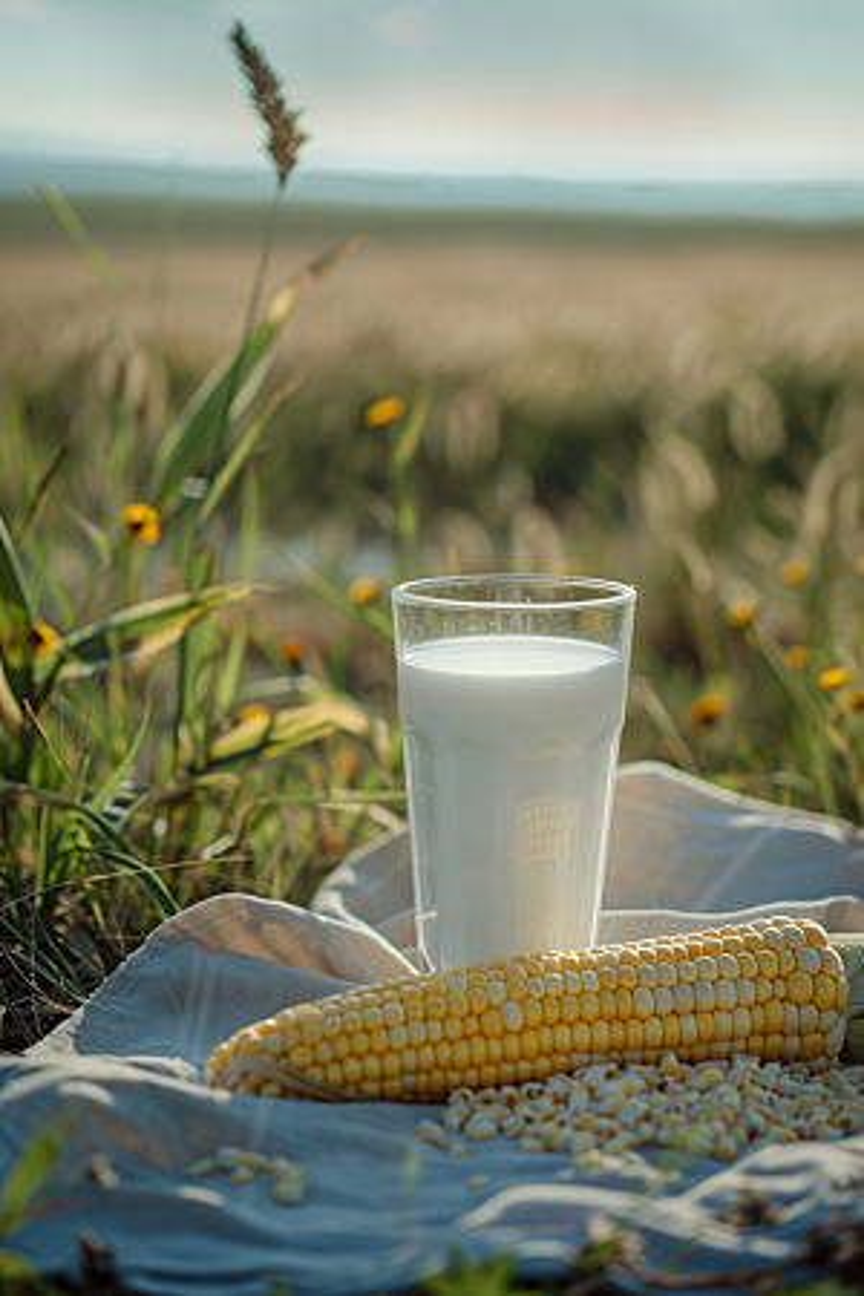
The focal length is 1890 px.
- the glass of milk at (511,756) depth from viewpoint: 0.627 m
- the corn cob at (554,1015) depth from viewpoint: 0.576 m
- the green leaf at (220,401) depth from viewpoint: 0.740 m
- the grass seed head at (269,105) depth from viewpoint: 0.651 m
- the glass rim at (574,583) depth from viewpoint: 0.664 m
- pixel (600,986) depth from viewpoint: 0.583 m
